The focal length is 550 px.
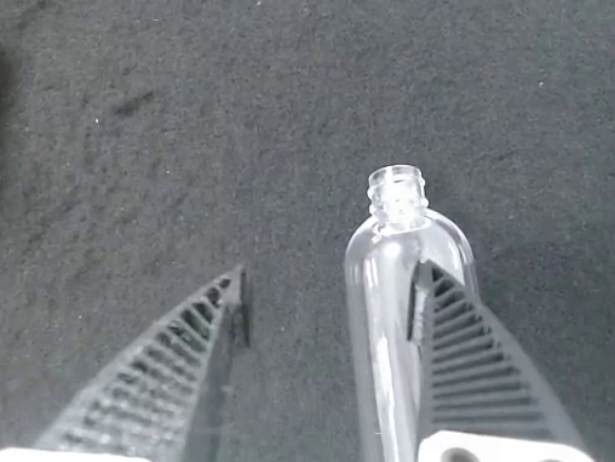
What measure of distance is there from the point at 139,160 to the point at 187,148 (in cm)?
2.0

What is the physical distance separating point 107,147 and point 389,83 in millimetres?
121

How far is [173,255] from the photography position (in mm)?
211

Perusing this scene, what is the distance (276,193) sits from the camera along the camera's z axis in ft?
0.71

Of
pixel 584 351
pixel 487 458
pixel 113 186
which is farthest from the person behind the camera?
pixel 113 186

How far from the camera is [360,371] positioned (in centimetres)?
19.0

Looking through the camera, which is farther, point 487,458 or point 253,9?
point 253,9

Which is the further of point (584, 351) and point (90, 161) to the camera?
point (90, 161)

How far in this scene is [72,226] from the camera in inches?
8.60

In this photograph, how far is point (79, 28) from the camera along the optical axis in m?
0.25

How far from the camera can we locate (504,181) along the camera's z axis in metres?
0.21

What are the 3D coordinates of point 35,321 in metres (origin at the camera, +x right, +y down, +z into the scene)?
(-0.103, 0.034, 0.208)

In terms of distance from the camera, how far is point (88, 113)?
23.4cm

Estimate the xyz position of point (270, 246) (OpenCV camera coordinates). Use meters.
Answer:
(-0.014, 0.006, 0.209)

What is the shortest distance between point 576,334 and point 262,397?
110 mm

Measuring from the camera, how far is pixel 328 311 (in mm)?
200
